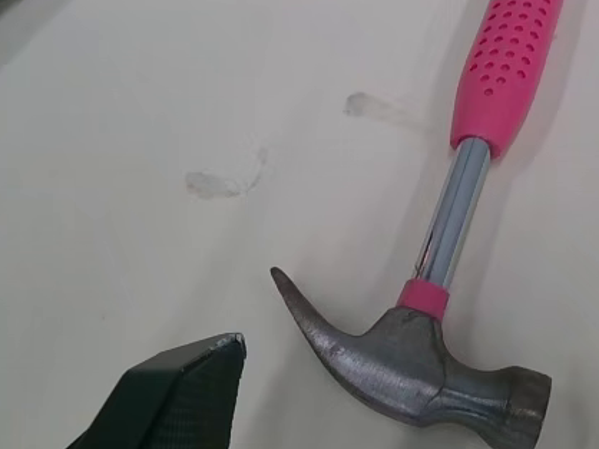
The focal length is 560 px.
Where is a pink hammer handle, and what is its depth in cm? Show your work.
Position in the image: (499, 82)
Edge pixels: (478, 37), (545, 57)
Apparent span = sqrt((545 - 478)^2 + (57 - 37)^2) = 70 px
Actual span ≈ 2.0 cm
Distance from the camera = focal length * actual span / apparent span = 560 * 2.0 / 70 = 16.0 cm
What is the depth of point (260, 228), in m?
0.169
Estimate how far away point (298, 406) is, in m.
0.145
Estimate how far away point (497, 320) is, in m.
0.149
